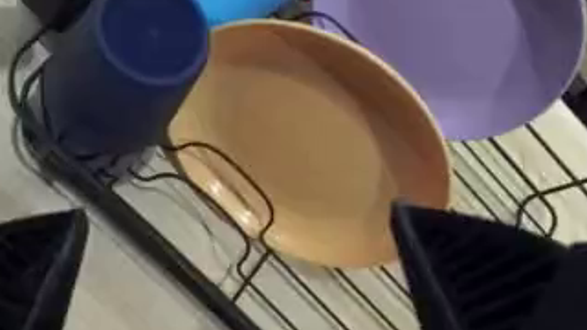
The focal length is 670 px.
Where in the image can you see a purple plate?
[461,10]

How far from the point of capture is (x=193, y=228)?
0.45 metres

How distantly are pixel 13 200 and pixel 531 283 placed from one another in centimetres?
32.2

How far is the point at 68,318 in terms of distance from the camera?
394 mm

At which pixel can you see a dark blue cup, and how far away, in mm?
(127,61), 274 mm

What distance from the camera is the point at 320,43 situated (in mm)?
334

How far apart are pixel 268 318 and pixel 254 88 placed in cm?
16.6

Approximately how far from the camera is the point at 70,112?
1.046ft

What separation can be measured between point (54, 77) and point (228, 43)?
9.4 centimetres

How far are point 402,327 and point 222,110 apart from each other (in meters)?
0.23

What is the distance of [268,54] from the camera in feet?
1.19

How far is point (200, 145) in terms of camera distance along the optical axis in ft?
1.37

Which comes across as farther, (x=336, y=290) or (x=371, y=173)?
(x=336, y=290)

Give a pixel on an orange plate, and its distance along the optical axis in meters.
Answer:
(312, 145), 0.399 meters

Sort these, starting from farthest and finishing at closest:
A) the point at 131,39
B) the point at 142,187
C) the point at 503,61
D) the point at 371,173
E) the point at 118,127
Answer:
the point at 503,61, the point at 142,187, the point at 371,173, the point at 118,127, the point at 131,39

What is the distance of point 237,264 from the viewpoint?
1.449ft

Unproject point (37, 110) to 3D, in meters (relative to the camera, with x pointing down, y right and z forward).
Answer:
(-0.033, -0.157, 0.399)

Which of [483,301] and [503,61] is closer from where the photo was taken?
[483,301]

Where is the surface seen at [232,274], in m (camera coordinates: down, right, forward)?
(0.074, -0.042, 0.454)

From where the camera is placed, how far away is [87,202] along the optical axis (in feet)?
1.35
